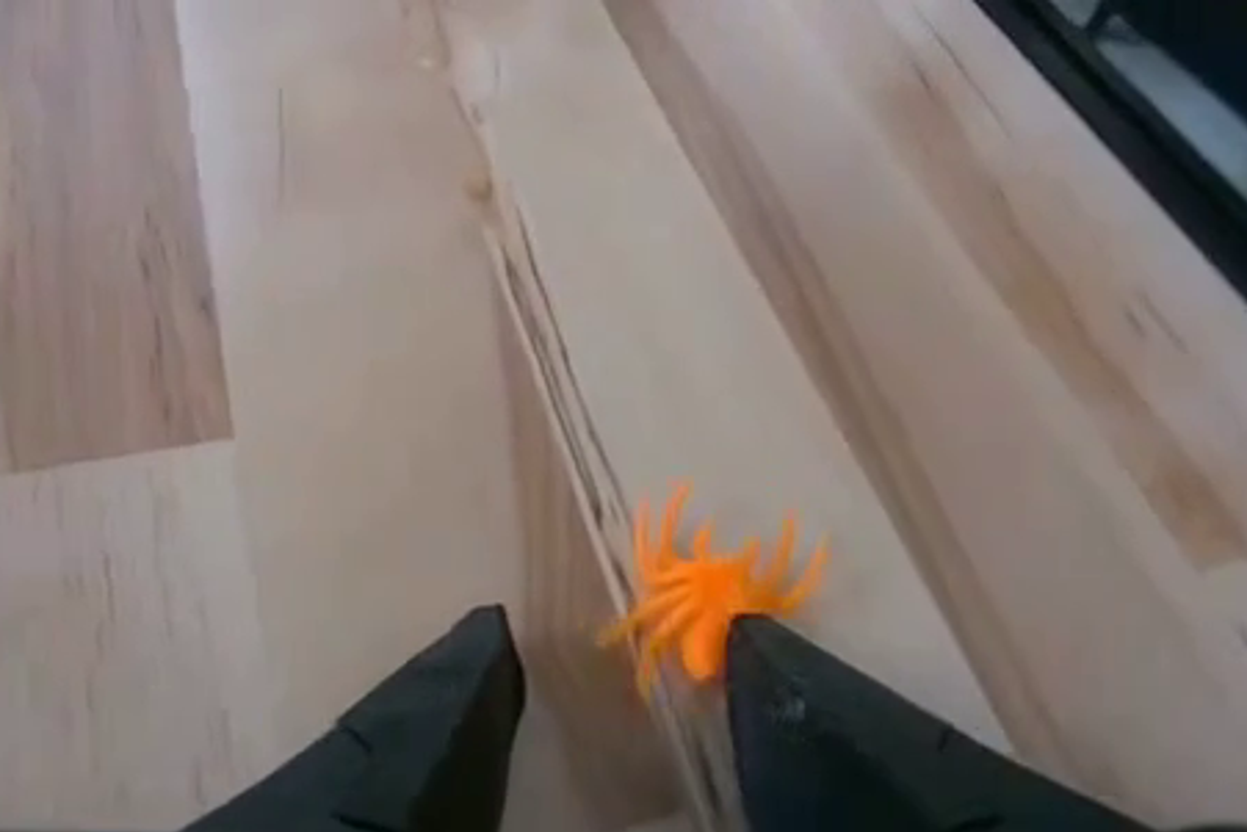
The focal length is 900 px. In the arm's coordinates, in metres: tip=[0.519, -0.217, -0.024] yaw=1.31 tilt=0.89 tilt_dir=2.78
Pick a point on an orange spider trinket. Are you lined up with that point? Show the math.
Orange spider trinket: pixel (706, 587)
Spot straight below the gripper: (628, 661)
Offset right in the picture ≈ 0.007 m
Offset up in the picture ≈ 0.003 m
Picture right, in the arm's axes = (cos(yaw), sin(yaw)) = (cos(1.31), sin(1.31)) = (0.258, 0.966)
Picture up, in the arm's axes = (-sin(yaw), cos(yaw)) = (-0.966, 0.258)
Move = offset right · picture right + offset up · picture up = 0.007 · (0.258, 0.966) + 0.003 · (-0.966, 0.258) = (-0.001, 0.008) m
Goal = tip + move = (0.519, -0.217) + (-0.001, 0.008) = (0.518, -0.209) m
Distance to move = √((-0.001)² + 0.008²) = 0.008 m
Lined up (within 0.02 m)? 0.008 < 0.02, so yes
